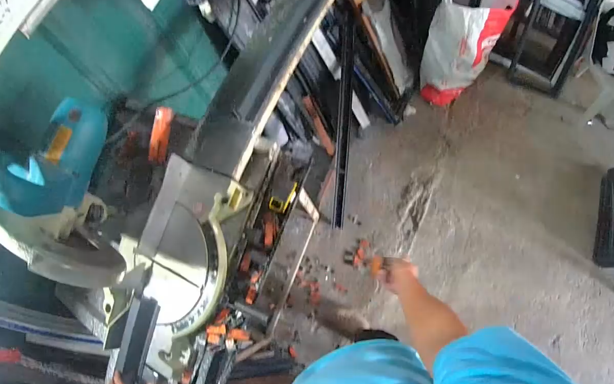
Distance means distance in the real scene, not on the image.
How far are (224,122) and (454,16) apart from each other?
92.0 centimetres

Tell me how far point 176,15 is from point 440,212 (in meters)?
1.389

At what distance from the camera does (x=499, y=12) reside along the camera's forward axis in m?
0.908

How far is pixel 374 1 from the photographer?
3.890ft

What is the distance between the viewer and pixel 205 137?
677 mm

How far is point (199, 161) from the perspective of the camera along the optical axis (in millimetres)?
659

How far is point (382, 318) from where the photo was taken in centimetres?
127.6

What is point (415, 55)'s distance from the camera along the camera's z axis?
151.1 cm

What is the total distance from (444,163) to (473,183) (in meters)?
0.178

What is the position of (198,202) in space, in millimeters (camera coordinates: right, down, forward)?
(-229, 21, 637)

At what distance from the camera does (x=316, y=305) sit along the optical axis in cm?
136.1

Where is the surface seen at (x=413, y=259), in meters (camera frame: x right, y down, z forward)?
(0.484, 0.306, 1.355)

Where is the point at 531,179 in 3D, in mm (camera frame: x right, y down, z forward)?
(1175, -70, 1353)

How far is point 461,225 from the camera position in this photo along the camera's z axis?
136.8 cm

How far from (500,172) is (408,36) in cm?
85.7

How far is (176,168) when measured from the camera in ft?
2.010

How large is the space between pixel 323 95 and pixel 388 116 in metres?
0.371
